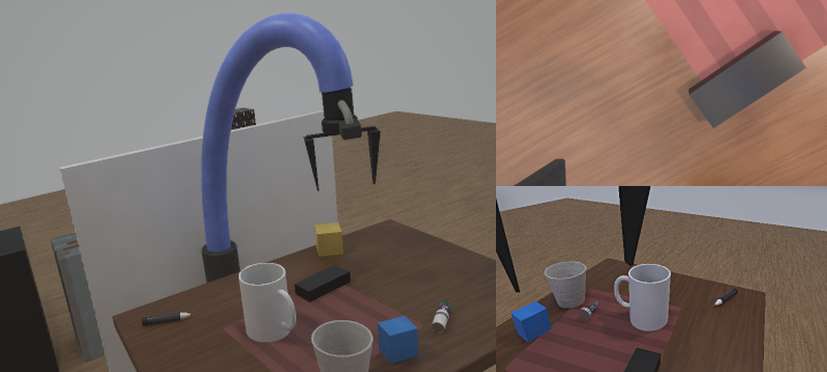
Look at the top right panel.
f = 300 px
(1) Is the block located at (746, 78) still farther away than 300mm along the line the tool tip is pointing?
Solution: no
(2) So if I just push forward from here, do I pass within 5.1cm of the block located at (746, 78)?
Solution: no
